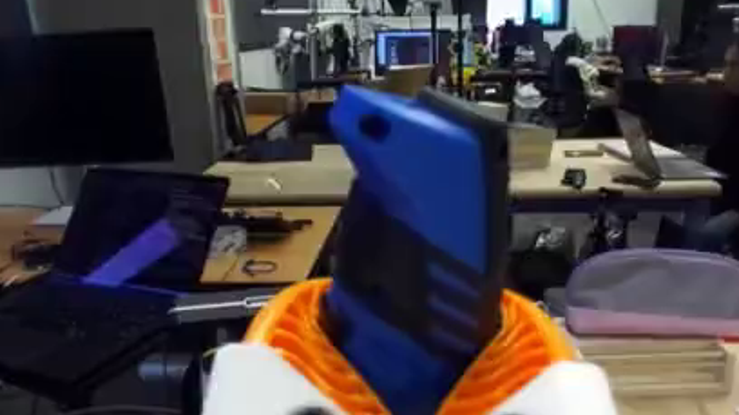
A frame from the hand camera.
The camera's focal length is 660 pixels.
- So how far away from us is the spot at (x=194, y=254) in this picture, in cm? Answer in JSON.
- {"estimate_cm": 98.5}
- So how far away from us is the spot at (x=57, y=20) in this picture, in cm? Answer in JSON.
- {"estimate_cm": 274.1}
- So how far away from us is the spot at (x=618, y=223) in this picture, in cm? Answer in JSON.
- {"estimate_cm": 297.9}
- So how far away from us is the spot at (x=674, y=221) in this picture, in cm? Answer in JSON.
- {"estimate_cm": 262.2}
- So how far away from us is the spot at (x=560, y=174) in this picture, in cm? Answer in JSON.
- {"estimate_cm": 238.8}
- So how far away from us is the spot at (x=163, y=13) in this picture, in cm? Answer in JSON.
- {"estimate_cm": 262.3}
